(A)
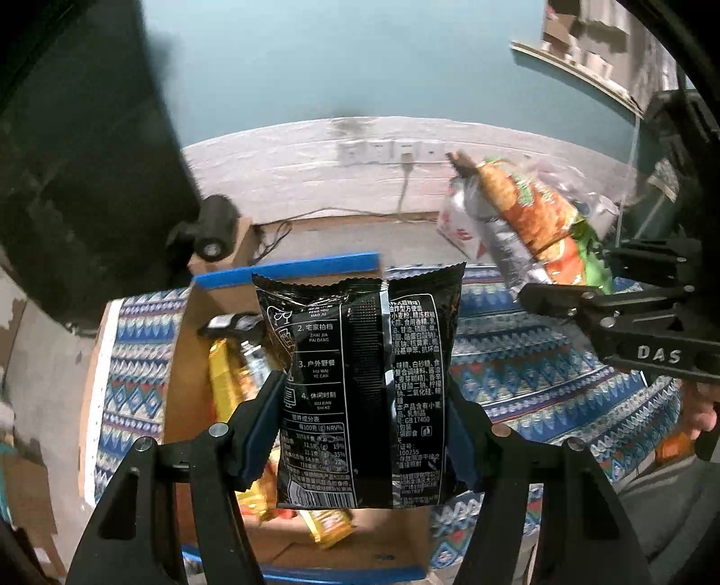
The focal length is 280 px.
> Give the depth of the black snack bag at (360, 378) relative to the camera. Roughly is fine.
10 centimeters
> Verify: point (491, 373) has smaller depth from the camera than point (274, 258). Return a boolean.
true
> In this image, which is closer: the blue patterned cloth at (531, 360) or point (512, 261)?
point (512, 261)
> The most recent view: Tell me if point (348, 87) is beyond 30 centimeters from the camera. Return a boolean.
true
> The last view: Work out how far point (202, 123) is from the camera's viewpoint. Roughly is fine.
60 centimeters
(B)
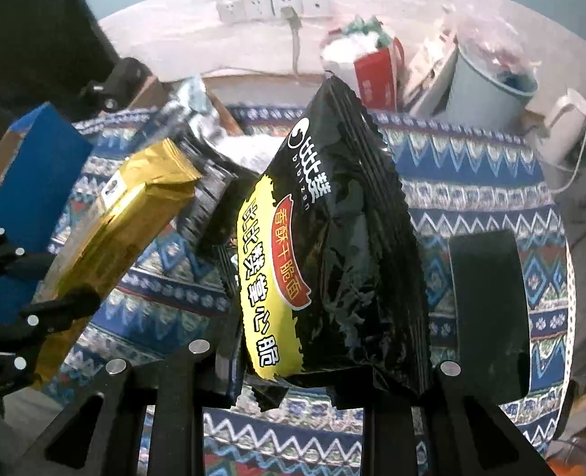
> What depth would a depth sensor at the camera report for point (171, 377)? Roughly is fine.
6 centimeters
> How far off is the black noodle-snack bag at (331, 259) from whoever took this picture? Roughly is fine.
6 centimeters
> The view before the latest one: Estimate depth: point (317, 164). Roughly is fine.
79 centimeters
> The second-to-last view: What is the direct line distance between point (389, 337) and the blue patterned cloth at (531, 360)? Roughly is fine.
35 centimeters
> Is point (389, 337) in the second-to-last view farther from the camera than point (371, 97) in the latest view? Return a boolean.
false
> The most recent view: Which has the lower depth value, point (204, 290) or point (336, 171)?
point (336, 171)
